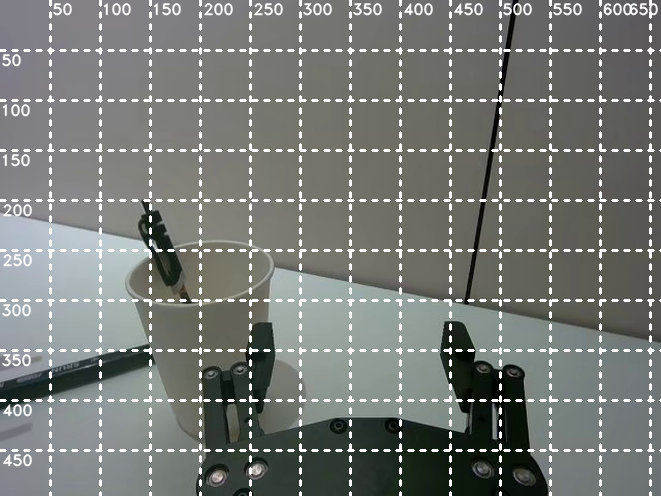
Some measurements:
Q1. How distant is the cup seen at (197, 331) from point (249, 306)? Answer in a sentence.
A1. The straight-line distance between point (249, 306) and the cup seen at (197, 331) is 1.2 inches.

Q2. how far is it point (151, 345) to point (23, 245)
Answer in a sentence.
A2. Point (23, 245) lies at a distance from point (151, 345) of about 18.3 inches.

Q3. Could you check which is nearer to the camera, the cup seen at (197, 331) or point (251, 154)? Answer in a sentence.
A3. Depth-wise, of the cup seen at (197, 331) and point (251, 154), the nearer is the cup seen at (197, 331).

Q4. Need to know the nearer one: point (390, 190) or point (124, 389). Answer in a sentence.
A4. Of point (124, 389) and point (390, 190), the one nearer the lens is point (124, 389).

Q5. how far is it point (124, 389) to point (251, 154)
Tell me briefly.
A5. Straight-line distance, point (124, 389) to point (251, 154): 10.9 inches.

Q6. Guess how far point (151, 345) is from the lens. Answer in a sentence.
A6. Seen from the camera, point (151, 345) lies at a depth of 9.5 inches.

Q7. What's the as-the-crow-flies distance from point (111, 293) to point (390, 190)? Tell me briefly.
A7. From point (111, 293) to point (390, 190) it is 13.0 inches.

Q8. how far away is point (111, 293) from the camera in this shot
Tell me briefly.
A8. The camera depth at point (111, 293) is 17.7 inches.

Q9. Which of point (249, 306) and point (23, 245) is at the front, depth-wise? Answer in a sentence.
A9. When point (249, 306) and point (23, 245) are compared by distance to the camera, the closer is point (249, 306).

